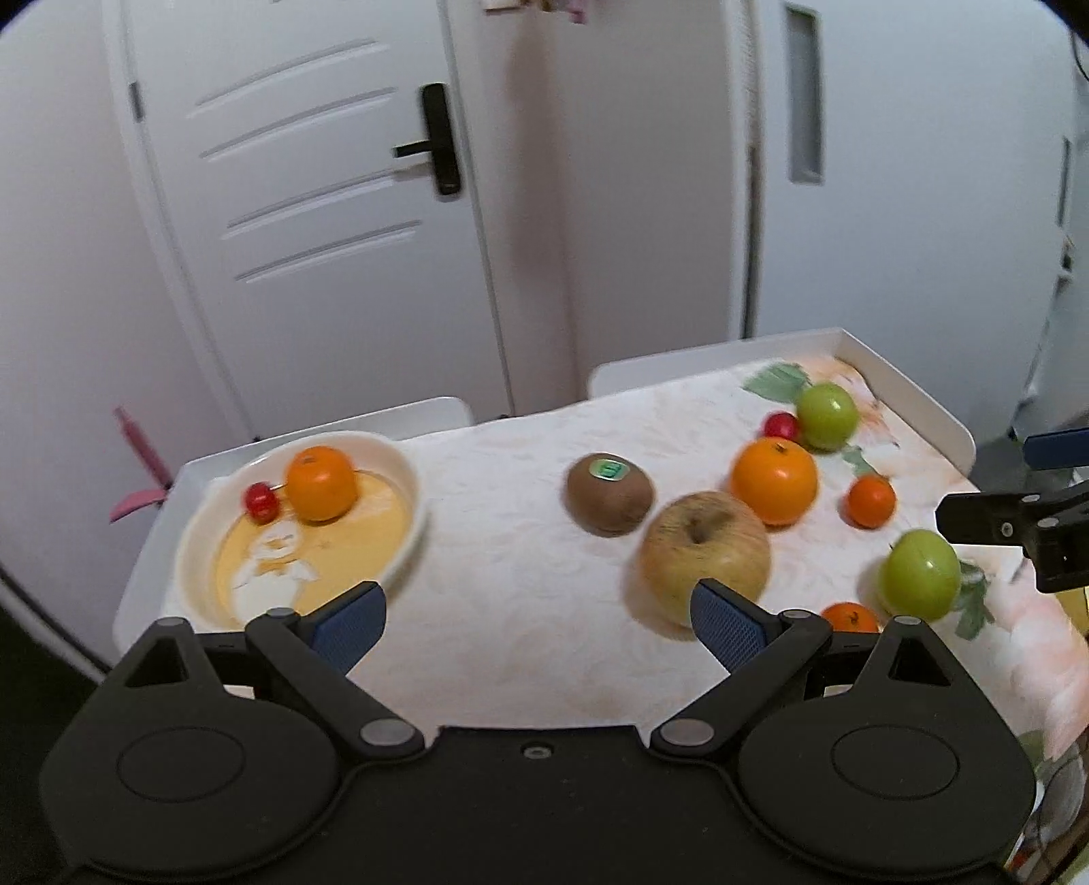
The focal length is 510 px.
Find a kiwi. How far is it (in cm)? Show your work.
Location: (610, 495)
Endpoints: (565, 493), (654, 493)
Size in pixels = 654 − 565 = 89 px
True size ≈ 5.7 cm
Distance from the camera = focal length × true size ÷ size in pixels = 510 × 5.7 ÷ 89 = 32.7 cm
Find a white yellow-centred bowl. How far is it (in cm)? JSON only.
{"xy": [372, 453], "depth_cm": 38.3}
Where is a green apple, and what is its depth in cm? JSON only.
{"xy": [825, 407], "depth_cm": 33.8}
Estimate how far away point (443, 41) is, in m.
0.80
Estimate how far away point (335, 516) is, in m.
0.36
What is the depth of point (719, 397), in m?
0.43
